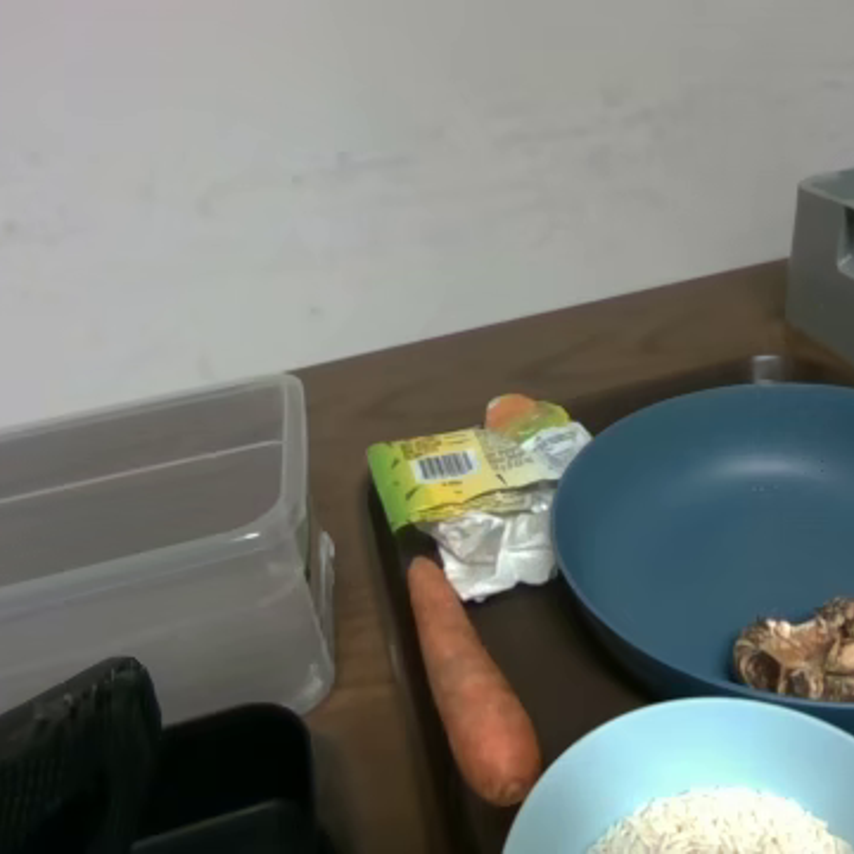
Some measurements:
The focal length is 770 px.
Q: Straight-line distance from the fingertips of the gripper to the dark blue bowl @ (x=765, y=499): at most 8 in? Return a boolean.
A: False
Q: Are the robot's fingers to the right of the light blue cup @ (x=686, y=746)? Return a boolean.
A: False
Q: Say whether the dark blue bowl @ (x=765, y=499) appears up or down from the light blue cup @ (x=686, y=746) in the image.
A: up
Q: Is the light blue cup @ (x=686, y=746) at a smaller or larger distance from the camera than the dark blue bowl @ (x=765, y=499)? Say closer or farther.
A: closer
